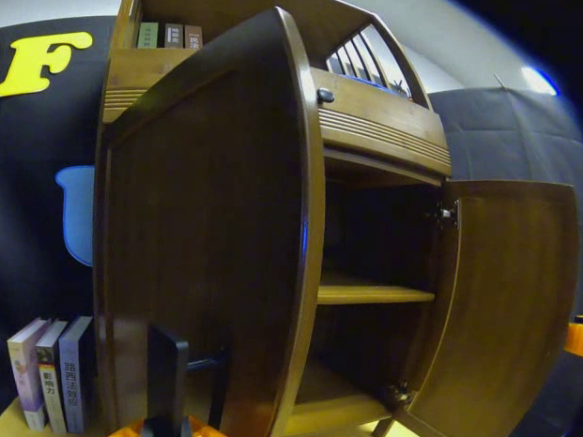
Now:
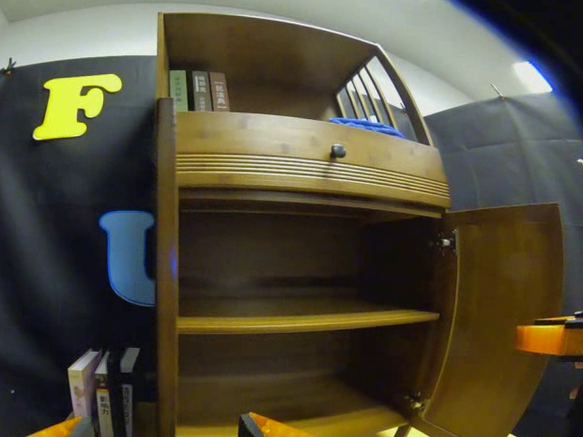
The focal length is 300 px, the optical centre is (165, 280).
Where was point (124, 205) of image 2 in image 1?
[81, 160]
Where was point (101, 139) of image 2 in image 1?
[65, 94]
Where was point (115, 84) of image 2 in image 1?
[85, 42]
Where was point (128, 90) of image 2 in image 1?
[98, 46]
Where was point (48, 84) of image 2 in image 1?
[15, 44]
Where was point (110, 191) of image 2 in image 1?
[68, 146]
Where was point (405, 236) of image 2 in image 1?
[396, 205]
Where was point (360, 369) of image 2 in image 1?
[338, 350]
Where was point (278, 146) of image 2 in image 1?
hidden
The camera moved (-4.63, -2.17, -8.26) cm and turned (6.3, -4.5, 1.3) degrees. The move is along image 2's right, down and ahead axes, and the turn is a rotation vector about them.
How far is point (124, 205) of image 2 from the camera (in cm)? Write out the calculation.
In image 1: (81, 160)
Lens distortion: too large to triangulate
Estimated depth: about 86.9 cm
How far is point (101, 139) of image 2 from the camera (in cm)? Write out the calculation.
In image 1: (65, 94)
Lens distortion: too large to triangulate
Estimated depth: about 85.6 cm
